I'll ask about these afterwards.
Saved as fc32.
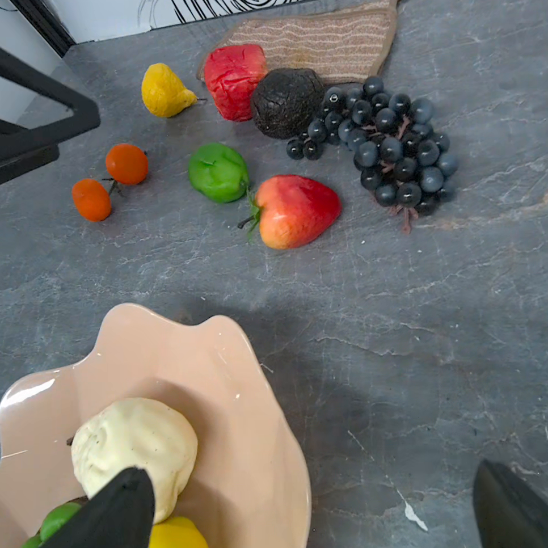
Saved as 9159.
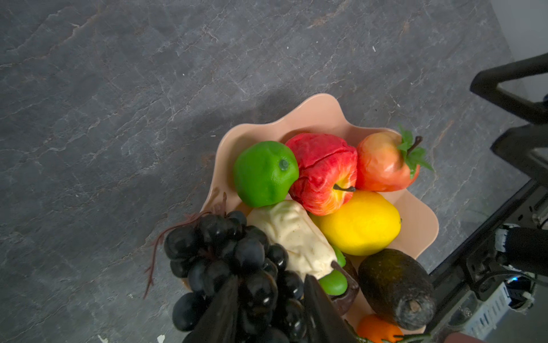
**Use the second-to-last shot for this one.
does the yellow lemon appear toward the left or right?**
left

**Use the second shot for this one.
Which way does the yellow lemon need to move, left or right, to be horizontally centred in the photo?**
left

